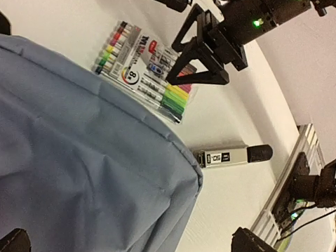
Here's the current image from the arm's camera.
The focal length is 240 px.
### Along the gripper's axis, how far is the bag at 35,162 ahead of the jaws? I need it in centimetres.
8.4 centimetres or so.

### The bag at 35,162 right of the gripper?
no

